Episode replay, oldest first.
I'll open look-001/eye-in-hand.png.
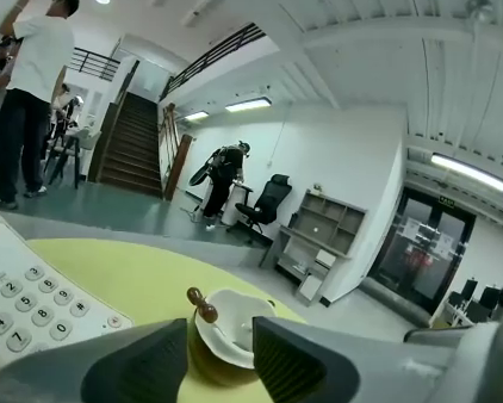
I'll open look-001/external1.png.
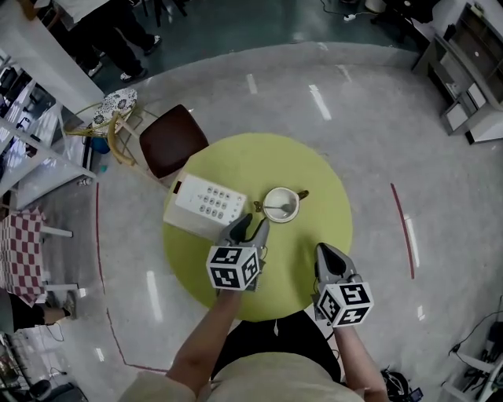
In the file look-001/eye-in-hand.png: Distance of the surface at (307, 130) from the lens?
285 cm
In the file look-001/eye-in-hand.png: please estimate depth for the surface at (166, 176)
328 cm
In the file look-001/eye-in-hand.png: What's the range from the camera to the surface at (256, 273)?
220 cm
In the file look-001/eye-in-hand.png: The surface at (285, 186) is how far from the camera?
275 cm
